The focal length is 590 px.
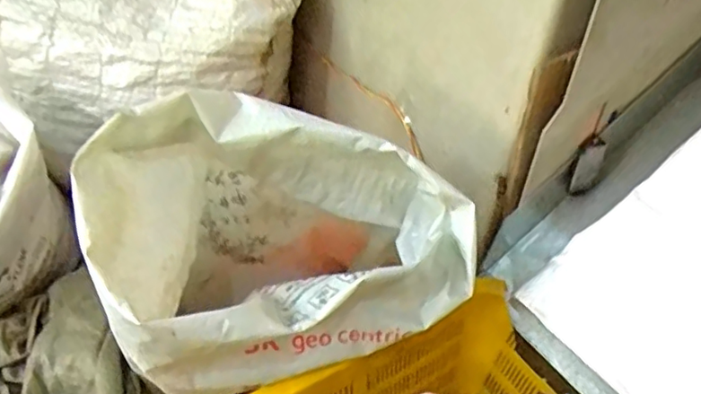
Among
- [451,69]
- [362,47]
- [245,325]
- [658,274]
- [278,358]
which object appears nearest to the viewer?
[245,325]

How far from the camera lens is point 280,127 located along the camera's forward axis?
60.2 cm

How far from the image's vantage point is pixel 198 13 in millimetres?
834

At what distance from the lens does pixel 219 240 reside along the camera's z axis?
825 millimetres

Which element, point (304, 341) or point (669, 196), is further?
point (669, 196)

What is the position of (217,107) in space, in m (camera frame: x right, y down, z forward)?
(-0.140, -0.094, 0.608)

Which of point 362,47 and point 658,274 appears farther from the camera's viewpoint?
point 362,47

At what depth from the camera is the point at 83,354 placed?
2.300ft

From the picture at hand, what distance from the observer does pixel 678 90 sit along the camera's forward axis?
74.7 centimetres

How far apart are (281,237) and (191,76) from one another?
0.265m

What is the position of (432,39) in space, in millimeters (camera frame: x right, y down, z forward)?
(107, -207, 780)

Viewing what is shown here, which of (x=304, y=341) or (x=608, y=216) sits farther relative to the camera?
(x=608, y=216)

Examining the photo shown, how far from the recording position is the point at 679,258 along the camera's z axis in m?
0.674

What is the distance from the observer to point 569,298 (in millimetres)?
687

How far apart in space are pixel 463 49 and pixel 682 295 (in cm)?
37.7

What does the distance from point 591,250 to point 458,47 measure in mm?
296

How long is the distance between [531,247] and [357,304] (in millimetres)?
271

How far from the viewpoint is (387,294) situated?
23.26 inches

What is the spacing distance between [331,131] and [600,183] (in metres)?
0.357

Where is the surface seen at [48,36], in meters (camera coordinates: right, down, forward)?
(-0.429, -0.228, 0.806)

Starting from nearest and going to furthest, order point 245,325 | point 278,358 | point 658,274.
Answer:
point 245,325
point 278,358
point 658,274

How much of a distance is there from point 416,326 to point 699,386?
0.296 m

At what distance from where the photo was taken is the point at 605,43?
60.2cm
